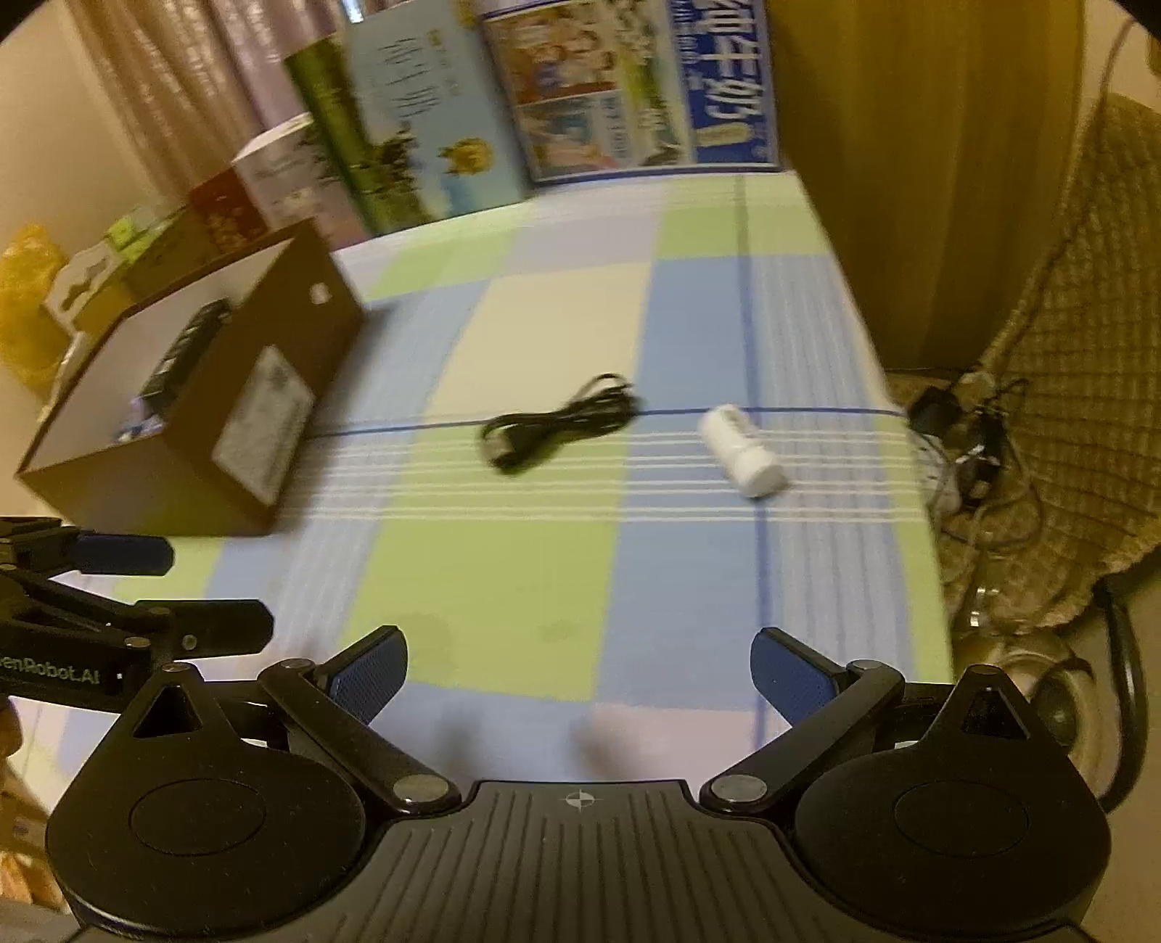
the brown box at pixel x=211, y=473 distance from the small white cylinder at pixel x=727, y=430: 31 centimeters
the small white cylinder at pixel x=727, y=430 longest dimension: 5 centimeters
viewer distance to the brown box at pixel x=211, y=473: 29 centimeters
